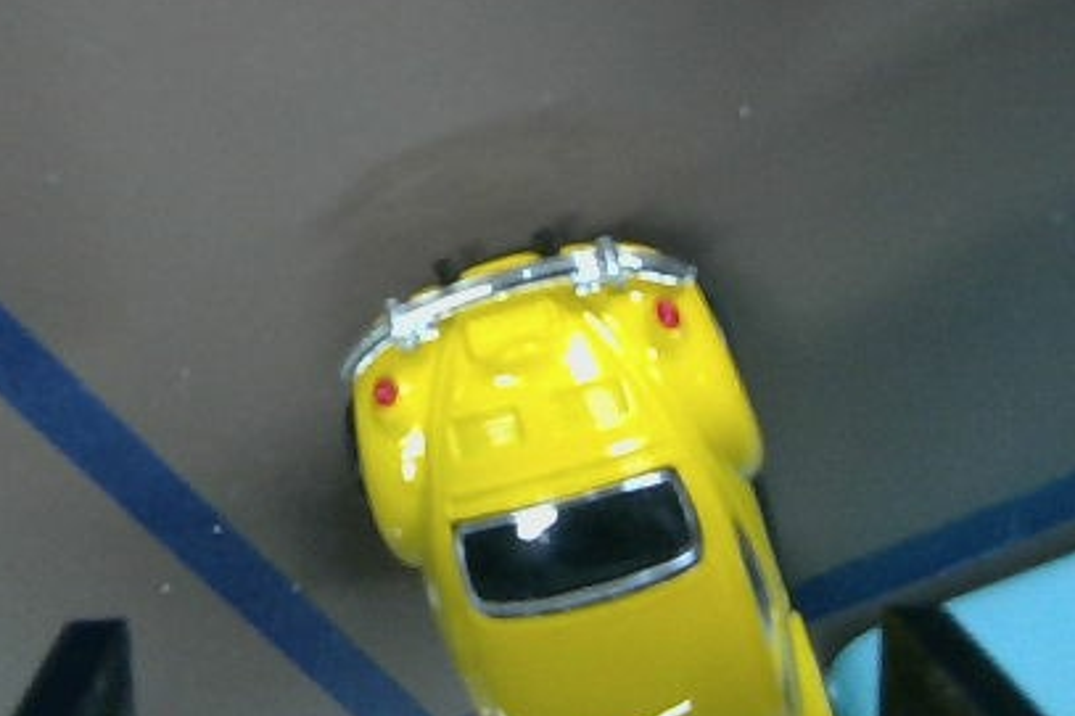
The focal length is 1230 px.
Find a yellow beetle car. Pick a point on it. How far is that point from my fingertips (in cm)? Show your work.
Where the fingertips would meet: at (497, 638), depth: about 16.0 cm
Yellow beetle car: at (555, 431), depth: about 13.3 cm
Ahead = object depth - fingertip depth = 13.3 - 16.0 = -2.7 cm
Right of the fingertips: about 0.4 cm
Down from the fingertips: about -3.2 cm
Total distance = sqrt(ahead^2 + right^2 + down^2) = sqrt((-2.7)^2 + 0.4^2 + (-3.2)^2) = 4.2 cm
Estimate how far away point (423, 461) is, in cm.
13.8
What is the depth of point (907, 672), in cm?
13.7
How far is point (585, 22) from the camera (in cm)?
13.5
